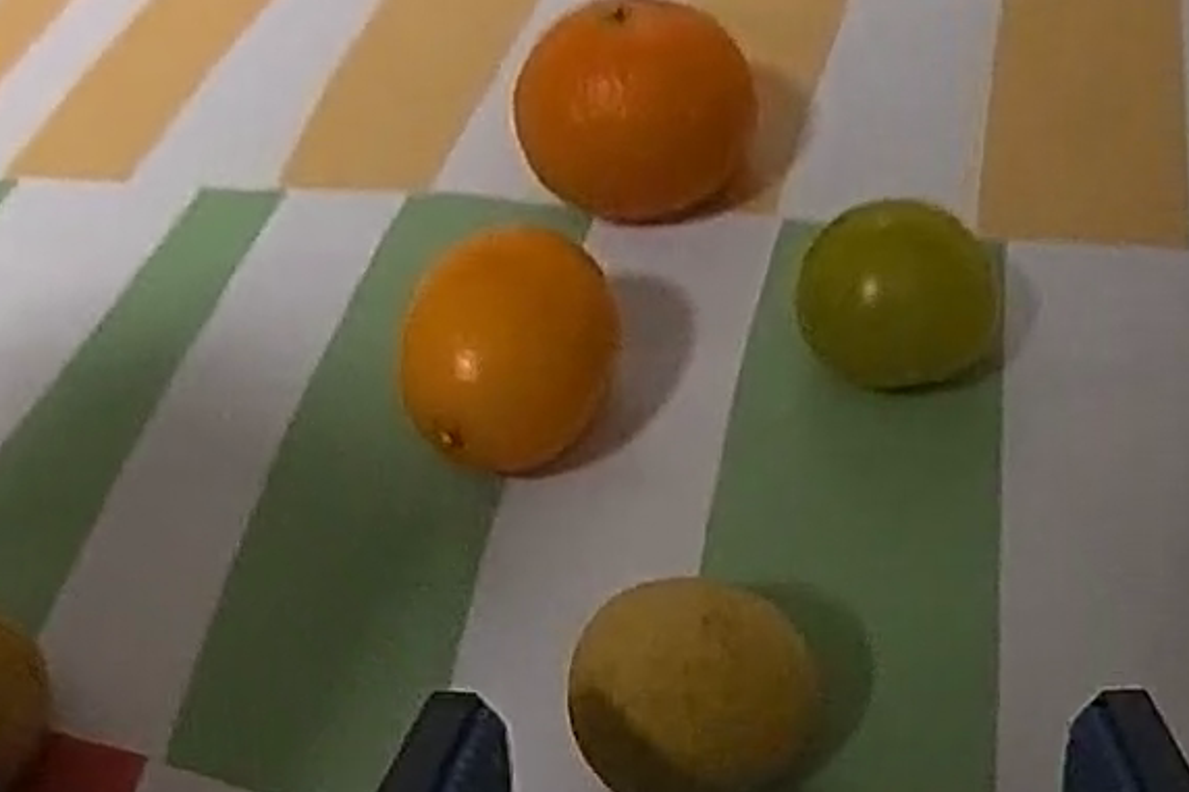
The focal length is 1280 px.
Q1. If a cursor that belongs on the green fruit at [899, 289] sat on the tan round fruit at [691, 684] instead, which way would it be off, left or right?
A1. left

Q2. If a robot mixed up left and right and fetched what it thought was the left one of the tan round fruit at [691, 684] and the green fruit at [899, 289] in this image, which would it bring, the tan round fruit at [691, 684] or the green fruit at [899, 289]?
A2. the green fruit

